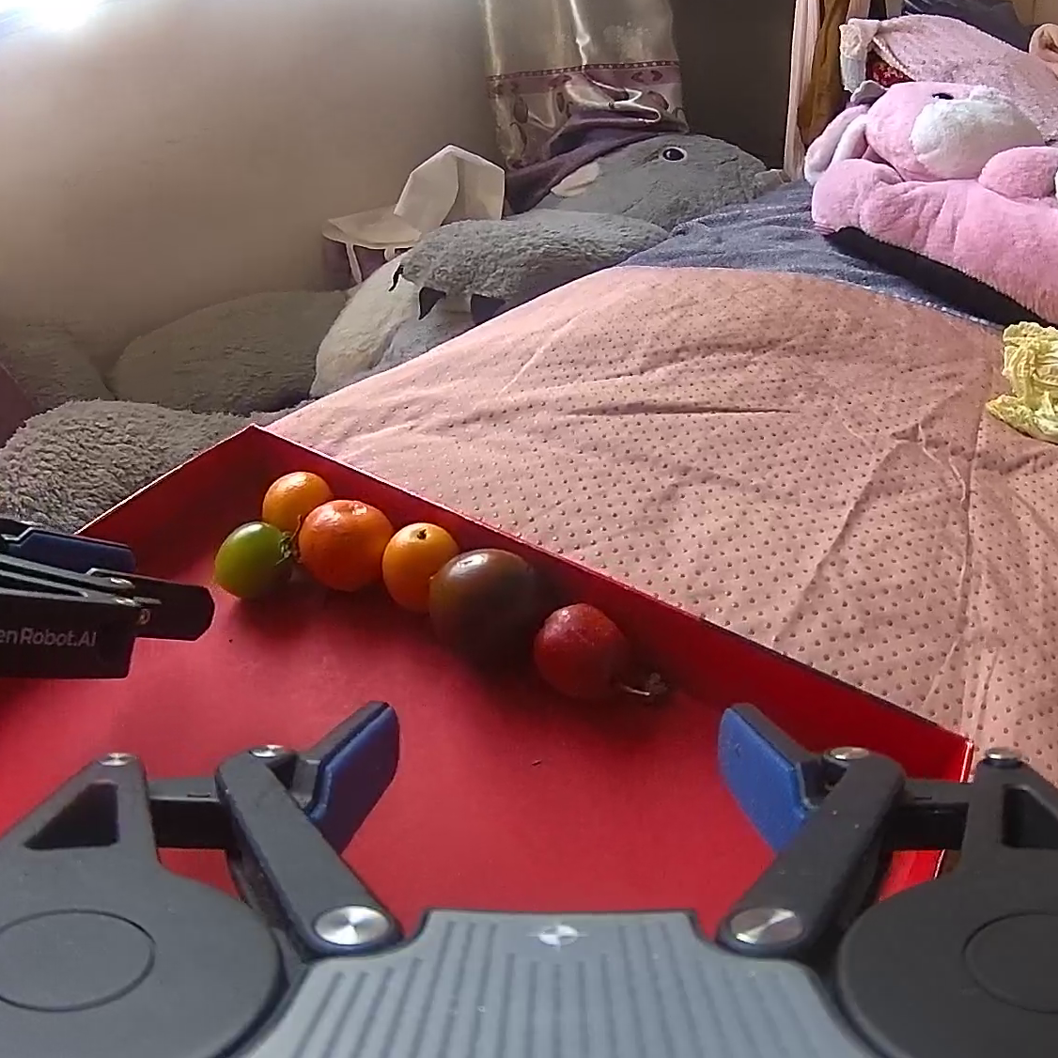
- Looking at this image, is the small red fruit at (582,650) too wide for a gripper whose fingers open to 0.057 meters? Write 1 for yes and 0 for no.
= 0
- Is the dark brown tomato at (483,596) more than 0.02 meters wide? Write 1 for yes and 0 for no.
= 1
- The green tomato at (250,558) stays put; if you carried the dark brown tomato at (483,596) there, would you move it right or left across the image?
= left
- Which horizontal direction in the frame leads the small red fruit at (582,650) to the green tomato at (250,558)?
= left
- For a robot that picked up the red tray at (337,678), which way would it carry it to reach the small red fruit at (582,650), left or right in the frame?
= right
